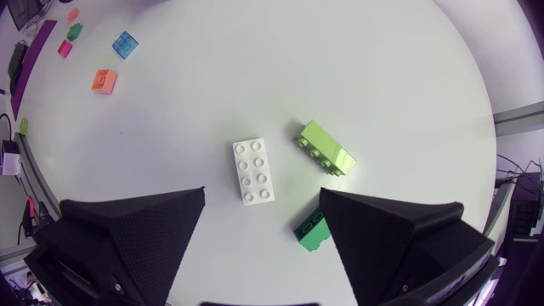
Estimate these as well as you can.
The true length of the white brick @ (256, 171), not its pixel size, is 6 cm.
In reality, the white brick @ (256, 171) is 3 cm wide.
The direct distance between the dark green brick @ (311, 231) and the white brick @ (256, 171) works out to 8 cm.
